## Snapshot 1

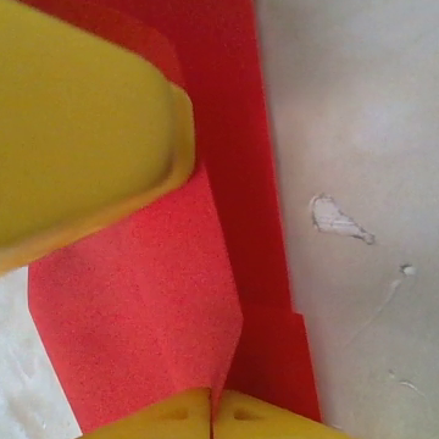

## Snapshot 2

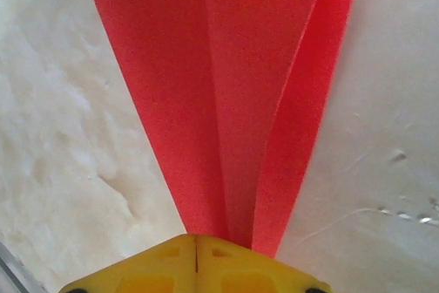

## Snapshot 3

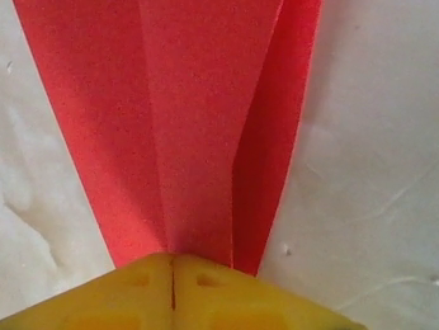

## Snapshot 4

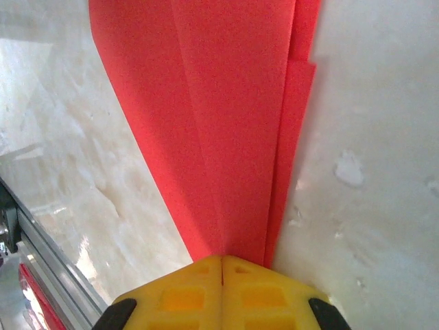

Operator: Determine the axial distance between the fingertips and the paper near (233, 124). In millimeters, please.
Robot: 7 millimeters
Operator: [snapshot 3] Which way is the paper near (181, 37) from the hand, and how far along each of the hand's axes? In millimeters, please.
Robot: right by 2 millimeters, up by 42 millimeters, forward by 16 millimeters
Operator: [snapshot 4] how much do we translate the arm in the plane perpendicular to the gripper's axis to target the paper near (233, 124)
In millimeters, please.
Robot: right by 3 millimeters, up by 50 millimeters
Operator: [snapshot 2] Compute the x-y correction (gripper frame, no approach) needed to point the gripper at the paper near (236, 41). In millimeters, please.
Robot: right by 11 millimeters, up by 52 millimeters
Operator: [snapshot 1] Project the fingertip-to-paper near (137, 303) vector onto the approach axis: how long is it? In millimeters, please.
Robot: 29 millimeters
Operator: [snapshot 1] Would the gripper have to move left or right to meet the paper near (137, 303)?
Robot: left
